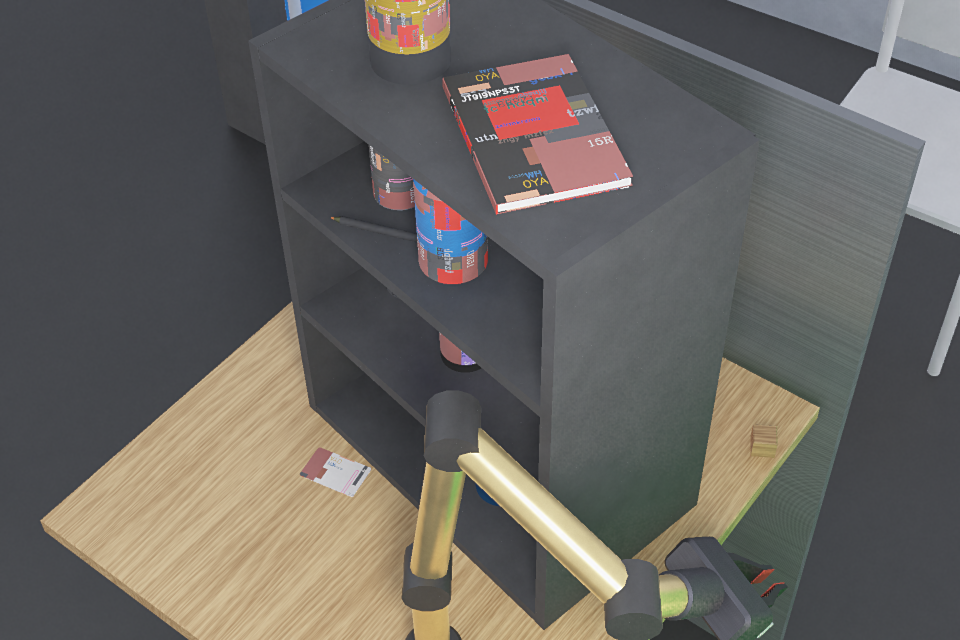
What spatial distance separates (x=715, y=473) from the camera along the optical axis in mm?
1941

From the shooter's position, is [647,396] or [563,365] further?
[647,396]

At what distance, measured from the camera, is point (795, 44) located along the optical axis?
160.02 inches

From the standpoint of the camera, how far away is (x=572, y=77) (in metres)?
1.482

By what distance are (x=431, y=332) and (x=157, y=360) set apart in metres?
1.627

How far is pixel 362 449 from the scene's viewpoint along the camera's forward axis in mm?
1957

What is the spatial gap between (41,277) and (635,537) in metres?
2.136

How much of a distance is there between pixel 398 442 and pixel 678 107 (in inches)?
27.96

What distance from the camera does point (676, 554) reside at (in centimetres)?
151.9

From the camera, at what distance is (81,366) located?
3.282 metres

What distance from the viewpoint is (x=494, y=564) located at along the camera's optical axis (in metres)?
1.828

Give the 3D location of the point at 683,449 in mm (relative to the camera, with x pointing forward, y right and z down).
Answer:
(1760, 255, 162)

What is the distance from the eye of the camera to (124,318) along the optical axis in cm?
338.2

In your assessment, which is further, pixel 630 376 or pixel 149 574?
pixel 149 574

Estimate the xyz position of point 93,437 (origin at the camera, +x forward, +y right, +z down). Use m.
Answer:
(3.141, -0.863, 0.262)

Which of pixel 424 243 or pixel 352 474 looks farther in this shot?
pixel 352 474

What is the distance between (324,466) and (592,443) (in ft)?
1.724
